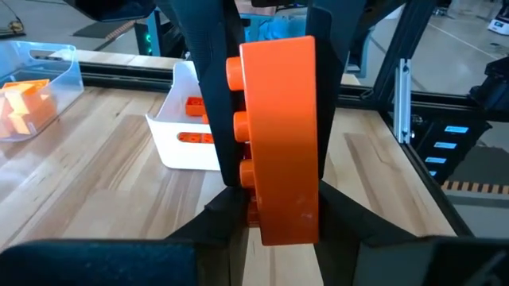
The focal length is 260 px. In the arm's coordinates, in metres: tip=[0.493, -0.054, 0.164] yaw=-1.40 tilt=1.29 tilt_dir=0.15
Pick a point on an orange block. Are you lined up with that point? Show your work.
Orange block: pixel (29, 122)
Where the gripper would land if it went straight down: (280, 190)
Offset right in the image: about -0.340 m
Offset up in the image: about 0.249 m
Image right, in the arm's axes = (cos(yaw), sin(yaw)) = (cos(-1.40), sin(-1.40)) = (0.170, -0.985)
Image up, in the arm's axes = (-sin(yaw), cos(yaw)) = (0.985, 0.170)
Move = offset right * image right + offset up * image up = -0.340 * (0.170, -0.985) + 0.249 * (0.985, 0.170) = (0.187, 0.377) m
New position = tip + move = (0.493, -0.054) + (0.187, 0.377) = (0.680, 0.323) m
Distance to move = sqrt(0.187^2 + 0.377^2) = 0.421 m
Lined up (within 0.02 m)? 0.421 >= 0.02, so no
